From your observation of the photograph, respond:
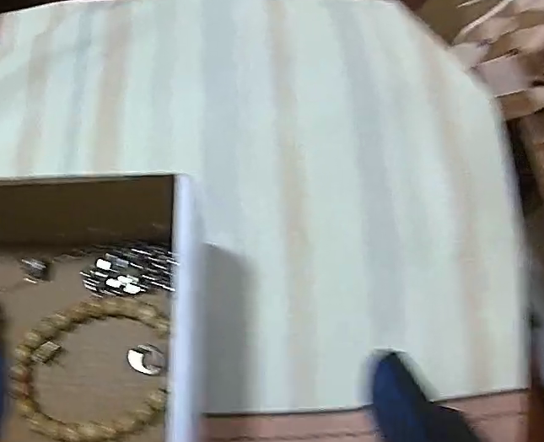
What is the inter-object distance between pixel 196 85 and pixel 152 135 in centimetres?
3.8

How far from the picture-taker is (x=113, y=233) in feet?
0.732

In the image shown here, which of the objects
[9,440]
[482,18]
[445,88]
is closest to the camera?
[9,440]

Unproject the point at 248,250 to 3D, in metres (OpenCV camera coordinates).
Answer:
(-0.011, 0.014, 0.244)

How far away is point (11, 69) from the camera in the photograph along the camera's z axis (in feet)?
0.903

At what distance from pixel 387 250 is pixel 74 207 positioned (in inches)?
5.66

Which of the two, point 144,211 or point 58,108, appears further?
point 58,108

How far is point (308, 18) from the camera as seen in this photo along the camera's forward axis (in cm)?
29.2

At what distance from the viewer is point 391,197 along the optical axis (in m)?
0.254

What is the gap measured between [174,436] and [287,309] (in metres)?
0.098

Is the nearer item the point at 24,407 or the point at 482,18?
the point at 24,407

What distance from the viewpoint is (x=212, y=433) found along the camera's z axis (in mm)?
212

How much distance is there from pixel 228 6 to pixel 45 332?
0.215m

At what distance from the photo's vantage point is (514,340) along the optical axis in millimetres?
232

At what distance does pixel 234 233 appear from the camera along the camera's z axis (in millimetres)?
247

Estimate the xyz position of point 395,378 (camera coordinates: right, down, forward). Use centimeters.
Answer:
(2.6, 3.2, 10.1)

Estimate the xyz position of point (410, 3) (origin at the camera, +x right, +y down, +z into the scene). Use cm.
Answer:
(27.7, -41.0, 91.5)

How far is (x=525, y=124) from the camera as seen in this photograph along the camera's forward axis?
520 mm

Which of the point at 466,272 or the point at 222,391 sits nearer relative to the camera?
the point at 222,391

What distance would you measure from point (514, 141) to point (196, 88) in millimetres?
439

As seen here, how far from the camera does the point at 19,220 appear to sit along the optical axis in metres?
0.209

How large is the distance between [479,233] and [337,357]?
0.312 ft

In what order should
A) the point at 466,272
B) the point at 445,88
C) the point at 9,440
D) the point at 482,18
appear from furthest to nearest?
the point at 482,18
the point at 445,88
the point at 466,272
the point at 9,440
